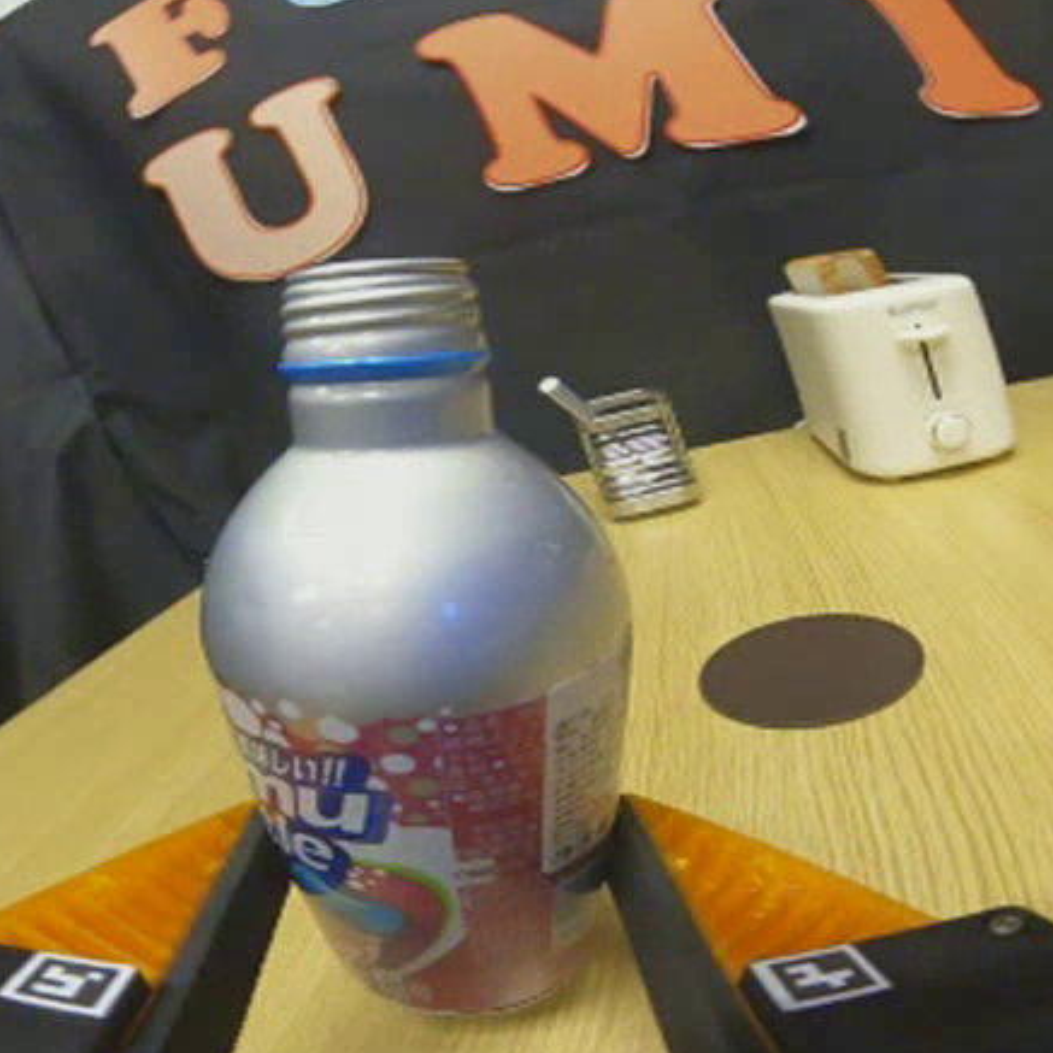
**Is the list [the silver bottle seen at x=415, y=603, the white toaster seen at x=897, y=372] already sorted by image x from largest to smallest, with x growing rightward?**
no

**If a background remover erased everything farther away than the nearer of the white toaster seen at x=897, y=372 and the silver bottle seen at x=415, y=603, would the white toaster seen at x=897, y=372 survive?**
no

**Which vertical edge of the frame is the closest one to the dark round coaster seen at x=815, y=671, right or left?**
right

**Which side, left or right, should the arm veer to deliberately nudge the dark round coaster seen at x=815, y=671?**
right

